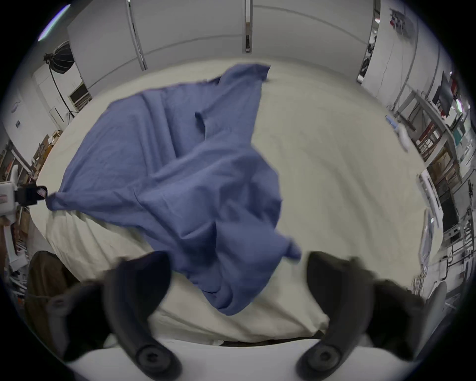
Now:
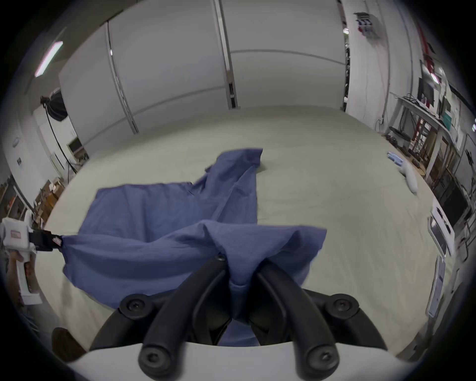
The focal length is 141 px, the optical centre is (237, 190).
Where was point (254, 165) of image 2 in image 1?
[261, 77]
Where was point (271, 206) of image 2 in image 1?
[272, 96]
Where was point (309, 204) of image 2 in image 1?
[304, 102]
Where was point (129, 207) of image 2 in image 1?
[145, 100]
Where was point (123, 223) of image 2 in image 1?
[138, 109]
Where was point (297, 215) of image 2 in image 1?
[293, 104]
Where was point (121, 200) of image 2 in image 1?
[137, 99]
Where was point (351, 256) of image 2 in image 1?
[340, 140]
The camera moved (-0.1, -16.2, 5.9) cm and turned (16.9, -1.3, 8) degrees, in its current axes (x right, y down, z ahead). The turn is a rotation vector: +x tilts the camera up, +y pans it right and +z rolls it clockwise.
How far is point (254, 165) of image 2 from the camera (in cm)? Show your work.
In image 1: (261, 77)
Lens distortion: too large to triangulate
Depth by eye ≈ 31.8 cm
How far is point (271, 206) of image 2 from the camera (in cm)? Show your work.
In image 1: (272, 96)
Lens distortion: too large to triangulate
Depth by eye ≈ 25.0 cm
